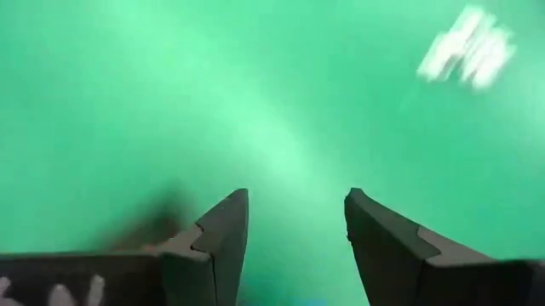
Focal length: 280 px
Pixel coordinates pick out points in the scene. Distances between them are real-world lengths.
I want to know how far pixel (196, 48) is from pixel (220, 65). 32mm.
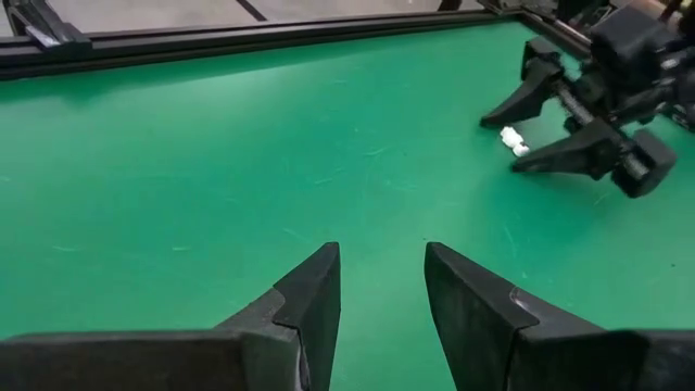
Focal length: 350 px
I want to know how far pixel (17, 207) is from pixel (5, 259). 29mm.
